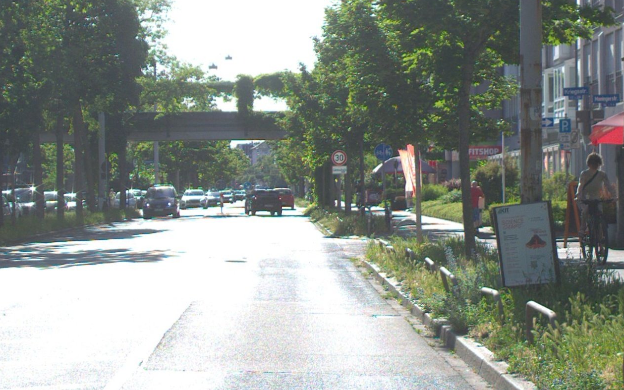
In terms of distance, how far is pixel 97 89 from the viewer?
72.9 meters

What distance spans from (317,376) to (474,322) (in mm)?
3388

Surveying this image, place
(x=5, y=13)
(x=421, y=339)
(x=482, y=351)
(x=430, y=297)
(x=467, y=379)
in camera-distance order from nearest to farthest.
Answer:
(x=467, y=379)
(x=482, y=351)
(x=421, y=339)
(x=430, y=297)
(x=5, y=13)

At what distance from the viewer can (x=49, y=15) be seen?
189 feet

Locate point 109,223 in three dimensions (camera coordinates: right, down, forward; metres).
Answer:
(-9.18, 1.27, 76.89)

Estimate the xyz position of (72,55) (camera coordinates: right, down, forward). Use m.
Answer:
(-9.49, -5.51, 67.36)

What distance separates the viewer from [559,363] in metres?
13.3

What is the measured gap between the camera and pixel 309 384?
543 inches

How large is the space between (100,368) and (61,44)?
4470 centimetres

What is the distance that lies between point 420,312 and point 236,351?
20.7 feet

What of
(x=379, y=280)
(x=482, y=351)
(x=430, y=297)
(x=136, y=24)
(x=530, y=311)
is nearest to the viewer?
(x=482, y=351)

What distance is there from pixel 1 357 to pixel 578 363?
19.5 feet

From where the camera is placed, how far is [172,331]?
18601 millimetres

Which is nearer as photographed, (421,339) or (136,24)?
(421,339)

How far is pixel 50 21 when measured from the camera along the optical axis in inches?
2290

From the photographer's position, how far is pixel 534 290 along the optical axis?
17.9 metres

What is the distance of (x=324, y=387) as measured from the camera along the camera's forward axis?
1370cm

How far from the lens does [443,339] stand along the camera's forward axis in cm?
1847

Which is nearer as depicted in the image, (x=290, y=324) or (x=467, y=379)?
(x=467, y=379)

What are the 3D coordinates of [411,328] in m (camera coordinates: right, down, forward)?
(1.15, 1.55, 19.77)

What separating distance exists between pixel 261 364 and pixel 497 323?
2806 millimetres

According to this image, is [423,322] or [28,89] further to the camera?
[28,89]

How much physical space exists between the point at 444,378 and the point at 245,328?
193 inches
